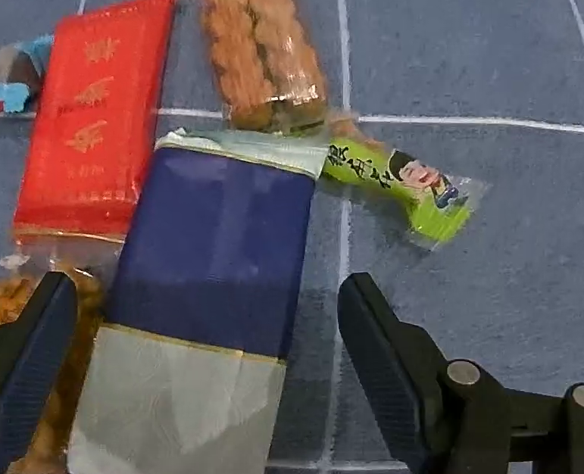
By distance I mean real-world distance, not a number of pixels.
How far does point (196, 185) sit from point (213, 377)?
0.176 feet

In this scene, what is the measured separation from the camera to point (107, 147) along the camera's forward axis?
15.5cm

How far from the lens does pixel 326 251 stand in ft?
0.528

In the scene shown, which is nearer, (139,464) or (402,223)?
(139,464)

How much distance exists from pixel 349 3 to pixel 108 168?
0.404 feet

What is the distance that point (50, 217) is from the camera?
157 mm

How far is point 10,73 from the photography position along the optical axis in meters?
0.152

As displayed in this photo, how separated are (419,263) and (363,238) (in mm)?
22

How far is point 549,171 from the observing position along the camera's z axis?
0.166 m

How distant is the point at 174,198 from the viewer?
0.421ft

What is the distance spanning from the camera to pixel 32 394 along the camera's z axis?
77 mm

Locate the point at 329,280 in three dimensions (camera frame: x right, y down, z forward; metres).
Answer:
(0.013, 0.015, 0.159)

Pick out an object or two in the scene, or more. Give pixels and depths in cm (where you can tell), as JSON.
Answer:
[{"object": "red packet", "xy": [99, 114], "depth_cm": 15.8}, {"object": "green wrapped bar", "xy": [406, 186], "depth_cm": 14.4}, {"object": "orange snack bag", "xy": [8, 304]}, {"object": "large blue-and-silver packet", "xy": [201, 311], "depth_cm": 11.8}]

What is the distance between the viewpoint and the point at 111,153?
0.507 ft

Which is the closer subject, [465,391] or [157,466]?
[465,391]

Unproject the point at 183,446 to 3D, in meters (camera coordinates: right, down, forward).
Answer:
(-0.026, 0.056, 0.112)

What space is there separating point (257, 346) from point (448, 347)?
2.89 inches

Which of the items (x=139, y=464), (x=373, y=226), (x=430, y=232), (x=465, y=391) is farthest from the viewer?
(x=373, y=226)
